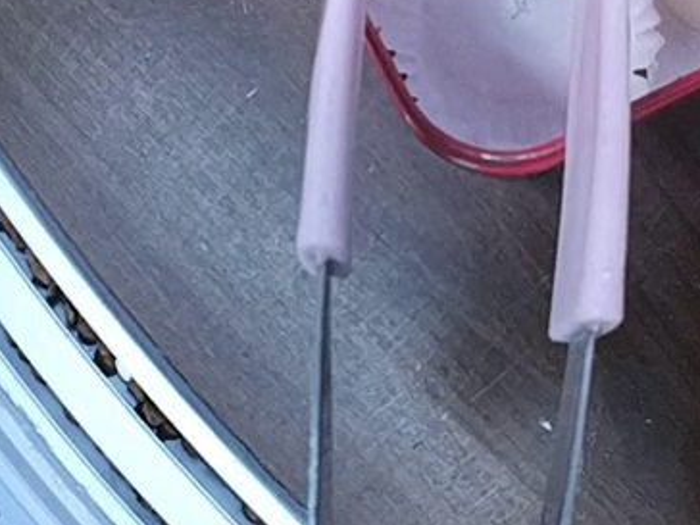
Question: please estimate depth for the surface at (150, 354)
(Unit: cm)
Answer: 19.3

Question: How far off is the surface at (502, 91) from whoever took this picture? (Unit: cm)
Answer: 15.4

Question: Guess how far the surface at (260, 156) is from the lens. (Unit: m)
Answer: 0.176

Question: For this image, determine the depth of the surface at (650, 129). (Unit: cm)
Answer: 15.1

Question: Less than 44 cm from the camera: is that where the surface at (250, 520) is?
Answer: yep

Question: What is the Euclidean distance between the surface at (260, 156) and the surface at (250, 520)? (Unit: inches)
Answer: 4.4

